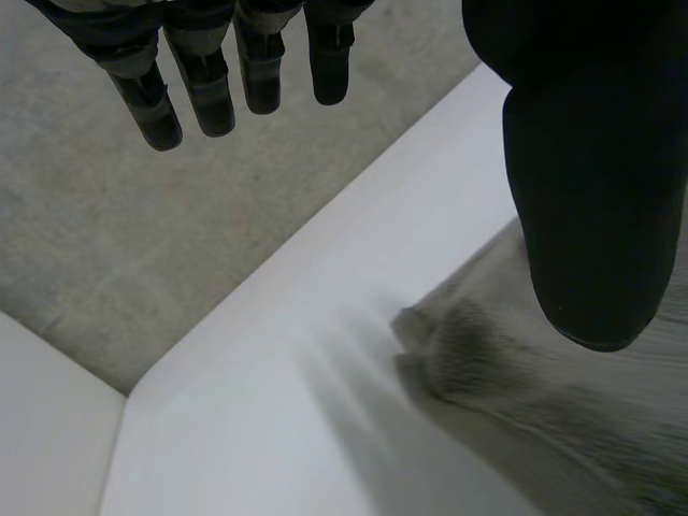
In terms of distance to the camera, which is greater: the spot at (479, 145) or the spot at (391, 286)? Reply in plain English.
Answer:
Of the spot at (479, 145) and the spot at (391, 286), the one with the larger depth is the spot at (479, 145).
How far away from the viewer does the spot at (105, 131) sit? Use cm. Reply in plain English.
Answer:
In this image, the depth of the spot at (105, 131) is roughly 53.4 cm.
The spot at (160, 459) is how far from the camera? Use cm. Reply in plain English.
Answer:
The spot at (160, 459) sits 38.8 cm from the camera.
